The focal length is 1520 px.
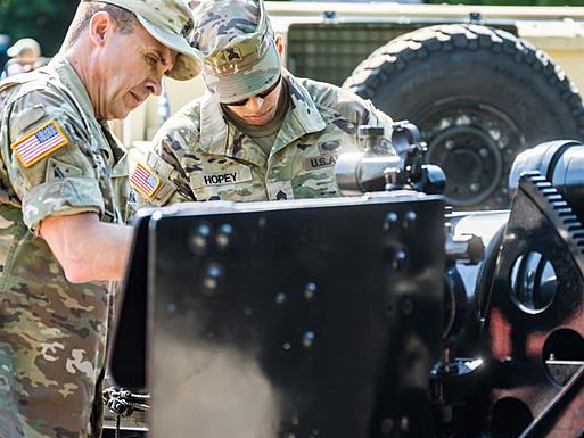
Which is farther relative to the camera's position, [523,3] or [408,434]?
[523,3]

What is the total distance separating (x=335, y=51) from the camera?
9208 millimetres

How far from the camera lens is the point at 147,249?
84.8 inches

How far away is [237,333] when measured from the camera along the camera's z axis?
211cm

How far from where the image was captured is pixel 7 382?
2.89 metres

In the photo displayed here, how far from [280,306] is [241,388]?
13cm

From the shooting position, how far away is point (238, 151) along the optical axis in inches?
171

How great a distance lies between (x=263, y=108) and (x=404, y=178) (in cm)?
184

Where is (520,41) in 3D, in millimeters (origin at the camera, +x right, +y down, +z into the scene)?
(1154, -896, 7678)

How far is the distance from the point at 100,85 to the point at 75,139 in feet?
0.68

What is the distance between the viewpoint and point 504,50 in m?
7.50

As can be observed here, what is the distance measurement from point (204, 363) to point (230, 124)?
90.7 inches

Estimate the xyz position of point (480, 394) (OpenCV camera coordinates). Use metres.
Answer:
(0.35, 0.33, 2.83)

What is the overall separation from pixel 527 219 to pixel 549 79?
4.90 m

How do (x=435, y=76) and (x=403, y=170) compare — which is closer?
(x=403, y=170)

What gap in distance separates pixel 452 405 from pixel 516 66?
4825 millimetres

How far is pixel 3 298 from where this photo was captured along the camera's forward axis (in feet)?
9.58

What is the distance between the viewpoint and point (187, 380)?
2080 millimetres

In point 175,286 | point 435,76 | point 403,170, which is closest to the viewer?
point 175,286

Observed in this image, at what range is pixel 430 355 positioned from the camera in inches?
91.9

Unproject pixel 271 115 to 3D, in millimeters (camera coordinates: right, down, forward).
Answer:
(-58, -292, 4298)

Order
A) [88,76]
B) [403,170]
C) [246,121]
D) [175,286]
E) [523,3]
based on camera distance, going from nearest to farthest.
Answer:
1. [175,286]
2. [403,170]
3. [88,76]
4. [246,121]
5. [523,3]

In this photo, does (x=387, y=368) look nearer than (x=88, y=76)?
Yes
